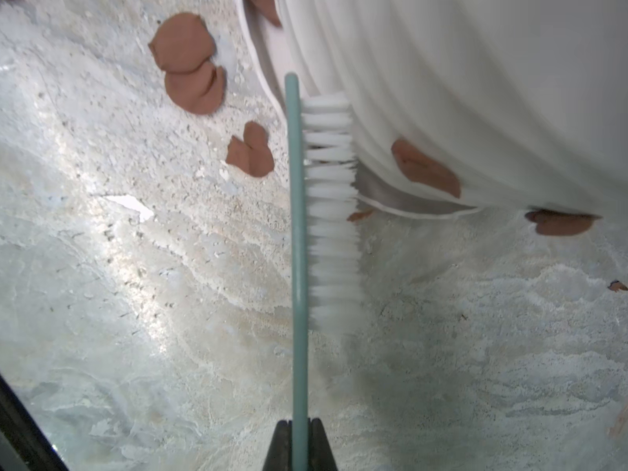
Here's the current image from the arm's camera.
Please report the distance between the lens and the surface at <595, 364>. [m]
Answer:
0.260 meters
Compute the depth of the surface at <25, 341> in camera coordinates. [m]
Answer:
0.116 meters
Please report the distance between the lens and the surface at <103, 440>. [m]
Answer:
0.142 meters
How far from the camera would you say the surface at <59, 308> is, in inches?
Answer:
4.6 inches
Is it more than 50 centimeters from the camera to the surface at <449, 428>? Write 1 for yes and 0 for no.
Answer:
0
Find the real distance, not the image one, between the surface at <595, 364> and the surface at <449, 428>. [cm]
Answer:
14.5 centimeters
